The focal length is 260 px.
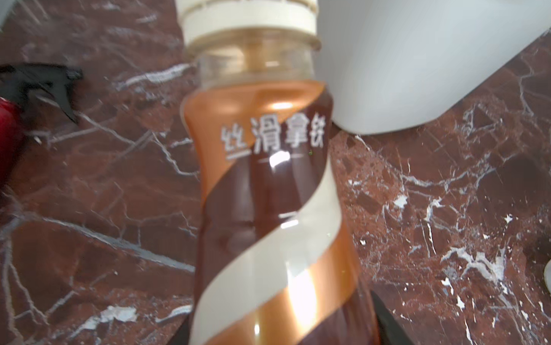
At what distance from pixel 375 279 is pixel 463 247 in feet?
0.421

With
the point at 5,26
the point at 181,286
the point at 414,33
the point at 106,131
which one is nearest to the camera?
the point at 414,33

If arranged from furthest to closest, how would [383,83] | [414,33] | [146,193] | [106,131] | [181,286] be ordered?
[106,131] → [146,193] → [181,286] → [383,83] → [414,33]

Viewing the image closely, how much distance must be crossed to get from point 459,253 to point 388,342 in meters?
0.320

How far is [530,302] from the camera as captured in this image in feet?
0.978

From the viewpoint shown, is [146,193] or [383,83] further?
[146,193]

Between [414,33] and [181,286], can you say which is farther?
[181,286]

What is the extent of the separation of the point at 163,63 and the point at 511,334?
54.5 cm

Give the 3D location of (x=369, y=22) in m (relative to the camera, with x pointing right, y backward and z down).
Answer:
(0.082, -0.215, -0.123)

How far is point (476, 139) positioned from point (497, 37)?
22.3 centimetres

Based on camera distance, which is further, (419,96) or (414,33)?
(419,96)

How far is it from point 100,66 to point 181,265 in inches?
11.12

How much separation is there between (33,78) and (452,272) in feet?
1.794

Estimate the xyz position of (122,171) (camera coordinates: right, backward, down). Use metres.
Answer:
(-0.179, -0.313, -0.002)

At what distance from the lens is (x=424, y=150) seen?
1.198ft

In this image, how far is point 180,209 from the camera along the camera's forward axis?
30.3cm

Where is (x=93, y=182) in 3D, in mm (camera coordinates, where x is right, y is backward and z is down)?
(-205, -305, 10)

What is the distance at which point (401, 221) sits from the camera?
321 millimetres

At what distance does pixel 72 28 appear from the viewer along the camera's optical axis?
0.386 meters

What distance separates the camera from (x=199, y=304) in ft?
0.214

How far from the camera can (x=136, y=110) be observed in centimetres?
34.5

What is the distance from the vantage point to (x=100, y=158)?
0.317 meters

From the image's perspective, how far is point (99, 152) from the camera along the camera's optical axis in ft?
1.049
